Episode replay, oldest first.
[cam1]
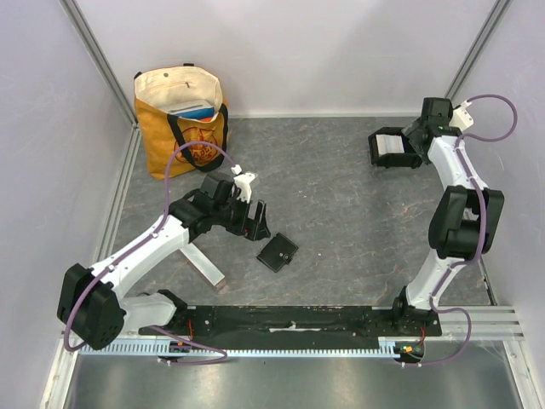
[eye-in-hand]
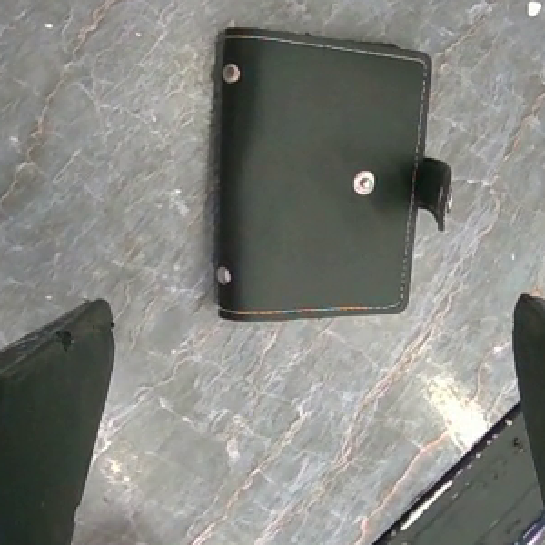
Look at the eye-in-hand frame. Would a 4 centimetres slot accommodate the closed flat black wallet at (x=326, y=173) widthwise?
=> no
